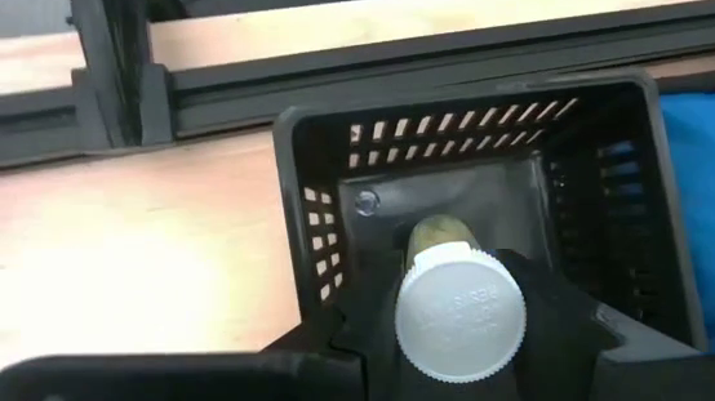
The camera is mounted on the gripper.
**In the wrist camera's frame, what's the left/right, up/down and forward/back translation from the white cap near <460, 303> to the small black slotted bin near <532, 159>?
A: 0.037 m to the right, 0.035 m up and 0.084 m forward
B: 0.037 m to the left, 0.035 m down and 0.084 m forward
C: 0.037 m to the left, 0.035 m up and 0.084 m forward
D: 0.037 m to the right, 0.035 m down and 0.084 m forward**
A: 0.037 m to the right, 0.035 m up and 0.084 m forward

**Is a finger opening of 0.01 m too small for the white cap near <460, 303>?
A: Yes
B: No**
A: Yes

